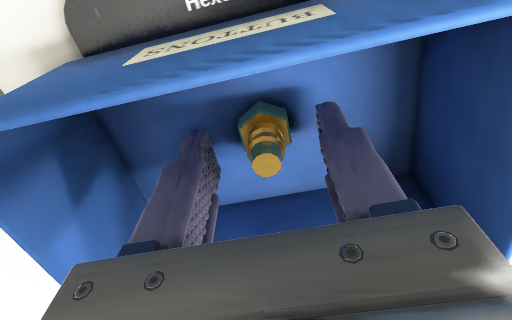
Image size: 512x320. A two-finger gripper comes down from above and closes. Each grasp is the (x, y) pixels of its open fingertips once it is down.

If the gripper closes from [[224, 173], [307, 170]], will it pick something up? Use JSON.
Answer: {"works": false, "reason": "slips"}

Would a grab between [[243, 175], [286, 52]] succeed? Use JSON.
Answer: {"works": false, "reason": "blocked"}

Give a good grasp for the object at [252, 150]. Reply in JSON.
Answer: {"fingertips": [[219, 130], [311, 128]]}

